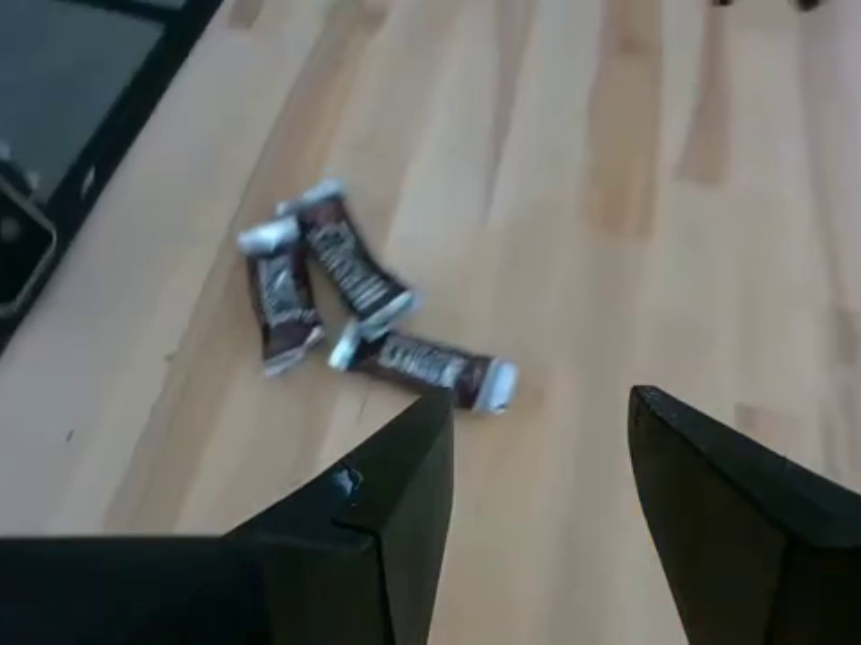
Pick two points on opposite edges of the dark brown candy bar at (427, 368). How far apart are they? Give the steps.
Real size ≈ 7.8 cm
Edges: (336, 344), (513, 392)
Size in the image = √((513 − 336)² + (392 − 344)²) = 183 px
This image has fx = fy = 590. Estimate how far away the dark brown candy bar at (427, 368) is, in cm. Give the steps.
Distance from the camera = focal length × real size / size in the image = 590 × 7.8 / 183 = 25.1 cm
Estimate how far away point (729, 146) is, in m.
0.347
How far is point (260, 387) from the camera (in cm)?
24.9
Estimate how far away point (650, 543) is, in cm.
23.9
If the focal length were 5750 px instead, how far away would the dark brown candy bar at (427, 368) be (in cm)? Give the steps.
Distance from the camera = focal length × real size / size in the image = 5750 × 7.8 / 183 = 245.1 cm
